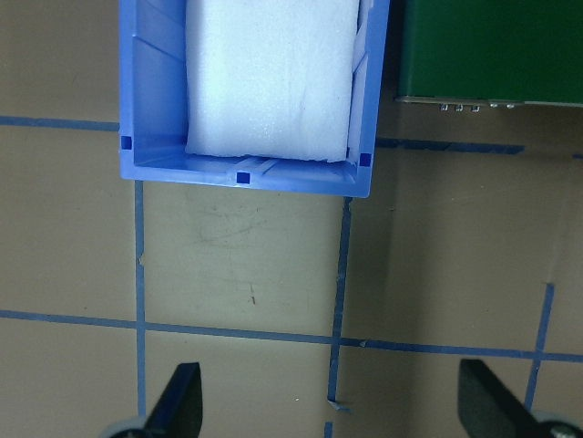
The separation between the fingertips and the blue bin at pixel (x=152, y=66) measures 30.1 centimeters.
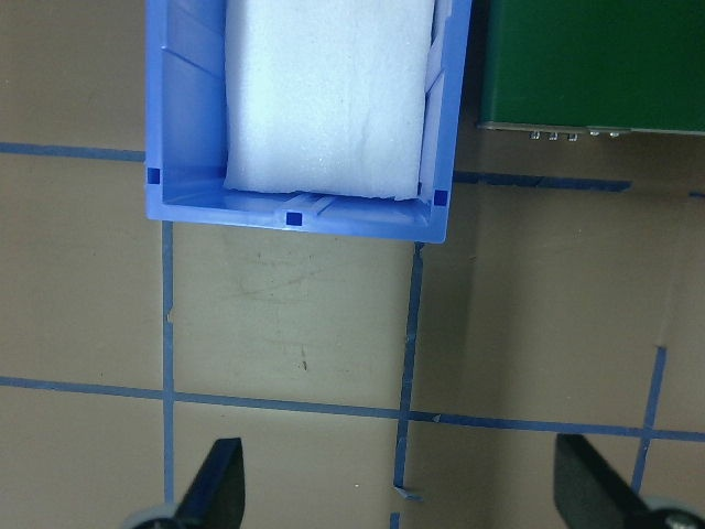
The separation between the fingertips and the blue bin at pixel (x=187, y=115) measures 29.7 centimeters.
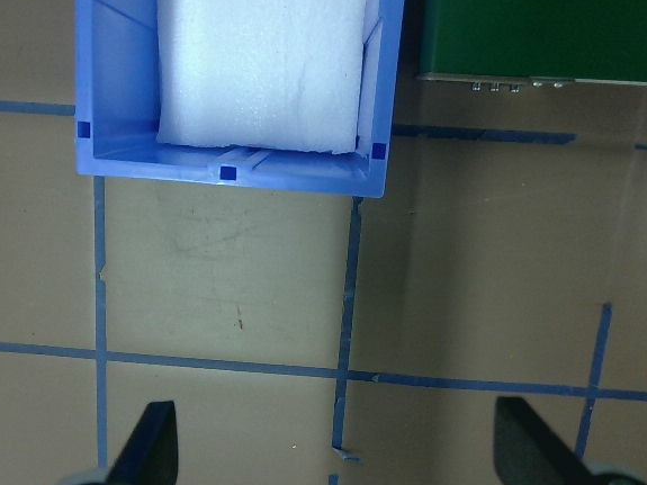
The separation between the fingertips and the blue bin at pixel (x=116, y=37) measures 30.1 centimeters.
